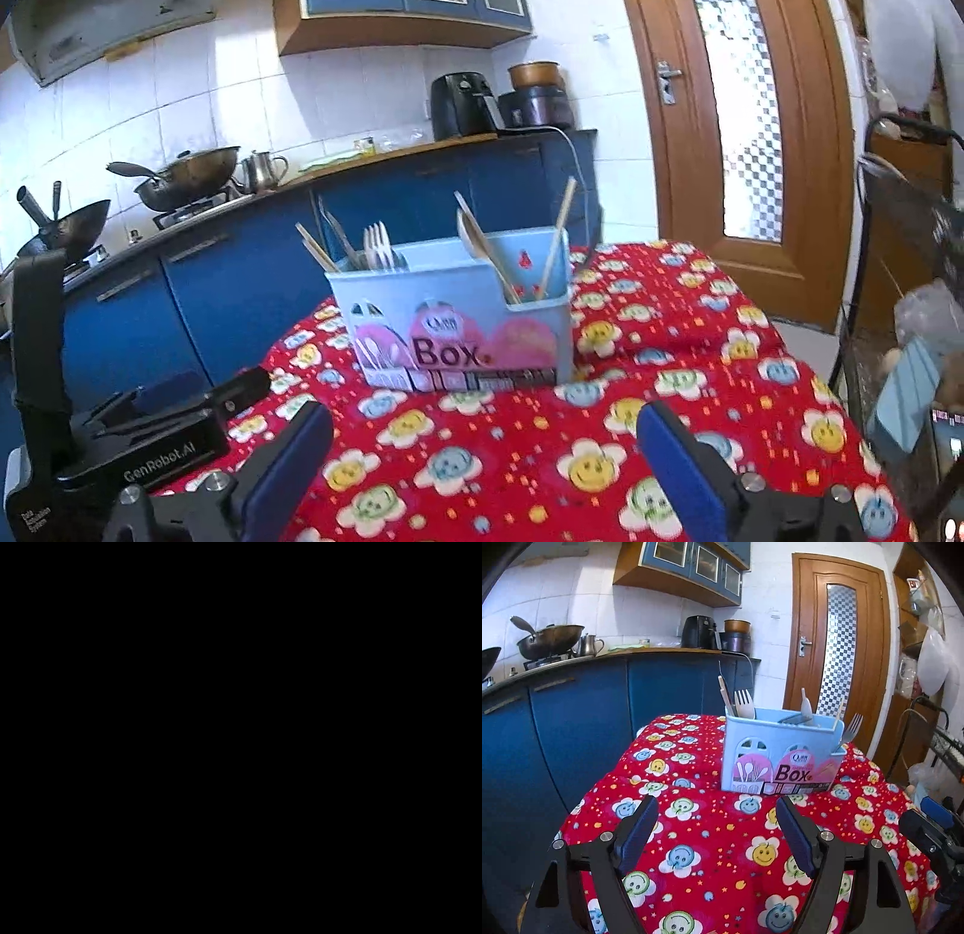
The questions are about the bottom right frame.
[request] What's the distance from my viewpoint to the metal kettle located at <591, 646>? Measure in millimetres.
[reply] 698 millimetres
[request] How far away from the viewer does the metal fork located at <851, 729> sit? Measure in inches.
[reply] 9.8 inches
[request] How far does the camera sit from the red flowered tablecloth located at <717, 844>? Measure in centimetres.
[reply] 18.0 centimetres
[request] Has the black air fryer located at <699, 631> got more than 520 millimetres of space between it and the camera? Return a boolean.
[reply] true
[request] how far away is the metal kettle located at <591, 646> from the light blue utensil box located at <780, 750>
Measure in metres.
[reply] 1.040 metres
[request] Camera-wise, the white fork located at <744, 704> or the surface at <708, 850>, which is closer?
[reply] the surface at <708, 850>
